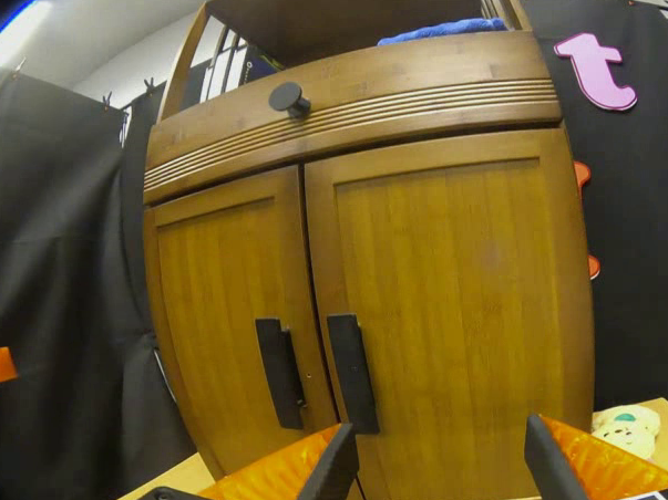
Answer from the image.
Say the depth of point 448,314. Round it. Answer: 0.32 m
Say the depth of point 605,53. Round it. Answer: 0.61 m
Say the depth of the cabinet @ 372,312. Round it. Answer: 0.35 m
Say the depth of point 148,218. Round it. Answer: 0.48 m
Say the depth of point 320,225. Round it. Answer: 0.38 m
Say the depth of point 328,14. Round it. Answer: 0.71 m
